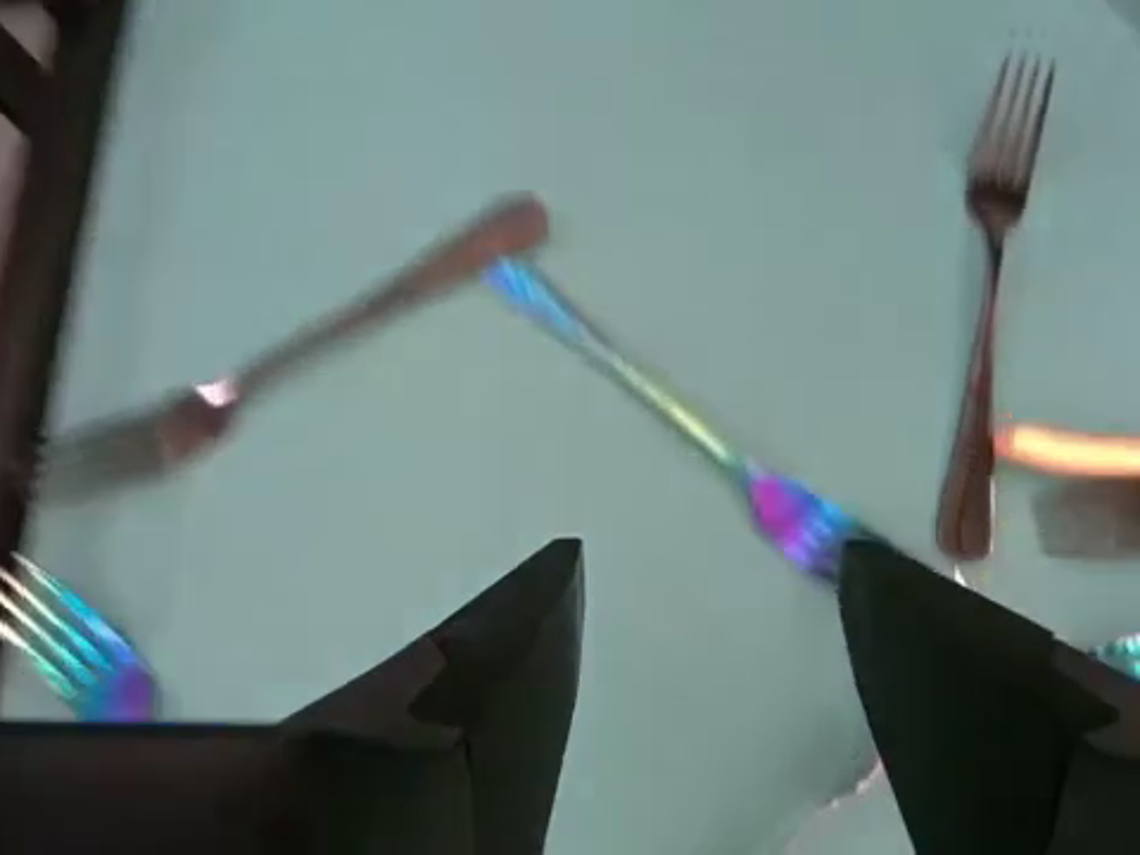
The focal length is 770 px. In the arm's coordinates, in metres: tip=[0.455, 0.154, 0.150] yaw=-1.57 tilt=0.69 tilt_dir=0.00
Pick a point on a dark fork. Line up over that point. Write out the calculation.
Dark fork: at (1003, 155)
Where the gripper would land: (673, 650)
Gap right in the image ~ 0.138 m
Gap up in the image ~ 0.193 m
Image right, in the arm's axes = (cos(yaw), sin(yaw)) = (cos(-1.57), sin(-1.57)) = (0.001, -1.000)
Image up, in the arm's axes = (-sin(yaw), cos(yaw)) = (1.000, 0.001)
Move = gap right * image right + gap up * image up = 0.138 * (0.001, -1.000) + 0.193 * (1.000, 0.001) = (0.193, -0.138) m
Goal = tip + move = (0.455, 0.154) + (0.193, -0.138) = (0.648, 0.016) m
Distance to move = sqrt(0.193**2 + (-0.138)**2) = 0.237 m
Lined up already (within 0.02 m)? 0.237 >= 0.02, so no
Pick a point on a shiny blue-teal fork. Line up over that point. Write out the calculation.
Shiny blue-teal fork: at (27, 606)
Where the gripper would land: (673, 650)
Gap right in the image ~ -0.206 m
Gap up in the image ~ 0.012 m
Image right, in the arm's axes = (cos(yaw), sin(yaw)) = (cos(-1.57), sin(-1.57)) = (0.001, -1.000)
Image up, in the arm's axes = (-sin(yaw), cos(yaw)) = (1.000, 0.001)
Move = gap right * image right + gap up * image up = -0.206 * (0.001, -1.000) + 0.012 * (1.000, 0.001) = (0.012, 0.206) m
Goal = tip + move = (0.455, 0.154) + (0.012, 0.206) = (0.467, 0.360) m
Distance to move = sqrt(0.012**2 + 0.206**2) = 0.206 m
Lined up already (within 0.02 m)? 0.206 >= 0.02, so no
